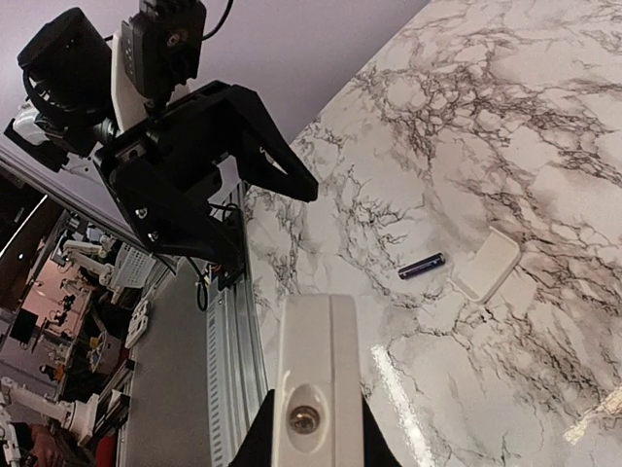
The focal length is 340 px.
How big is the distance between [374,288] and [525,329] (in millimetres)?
152

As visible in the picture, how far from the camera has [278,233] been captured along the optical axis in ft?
1.693

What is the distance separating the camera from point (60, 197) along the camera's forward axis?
2.247 ft

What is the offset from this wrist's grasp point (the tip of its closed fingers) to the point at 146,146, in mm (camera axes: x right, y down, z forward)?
(-91, -99, 78)

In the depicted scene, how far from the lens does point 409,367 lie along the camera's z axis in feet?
0.795

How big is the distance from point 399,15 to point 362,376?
2.372ft

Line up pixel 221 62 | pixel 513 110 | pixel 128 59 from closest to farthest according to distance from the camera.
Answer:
pixel 128 59
pixel 513 110
pixel 221 62

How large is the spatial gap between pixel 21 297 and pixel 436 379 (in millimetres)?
4211

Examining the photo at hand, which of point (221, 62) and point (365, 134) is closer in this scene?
point (365, 134)

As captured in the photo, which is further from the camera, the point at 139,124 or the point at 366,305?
the point at 366,305

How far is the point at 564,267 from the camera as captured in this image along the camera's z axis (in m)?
0.183

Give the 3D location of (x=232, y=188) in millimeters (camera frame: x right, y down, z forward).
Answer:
(-172, -104, 799)

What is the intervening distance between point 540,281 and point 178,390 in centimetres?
55.0

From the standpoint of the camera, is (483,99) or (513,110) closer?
(513,110)

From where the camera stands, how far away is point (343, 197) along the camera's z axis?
432mm

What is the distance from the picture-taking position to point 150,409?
22.01 inches

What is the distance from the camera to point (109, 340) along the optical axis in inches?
81.73

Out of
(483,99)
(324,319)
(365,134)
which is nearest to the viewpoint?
(324,319)

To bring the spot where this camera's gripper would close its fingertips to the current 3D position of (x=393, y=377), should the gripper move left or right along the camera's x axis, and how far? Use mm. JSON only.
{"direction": "right", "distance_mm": 71}

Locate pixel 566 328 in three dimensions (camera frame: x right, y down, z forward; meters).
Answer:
(0.170, 0.063, 0.164)

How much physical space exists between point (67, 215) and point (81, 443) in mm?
721

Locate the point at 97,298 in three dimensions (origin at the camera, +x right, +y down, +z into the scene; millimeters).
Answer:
(-2201, 715, 3078)

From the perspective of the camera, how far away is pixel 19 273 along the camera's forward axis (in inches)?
133.52

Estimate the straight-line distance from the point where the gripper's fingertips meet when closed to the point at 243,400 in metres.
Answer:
0.327

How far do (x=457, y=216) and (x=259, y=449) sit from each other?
271mm

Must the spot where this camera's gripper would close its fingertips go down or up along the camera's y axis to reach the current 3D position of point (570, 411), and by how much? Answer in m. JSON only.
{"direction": "down", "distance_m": 0.056}

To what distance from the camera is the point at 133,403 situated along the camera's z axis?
638 millimetres
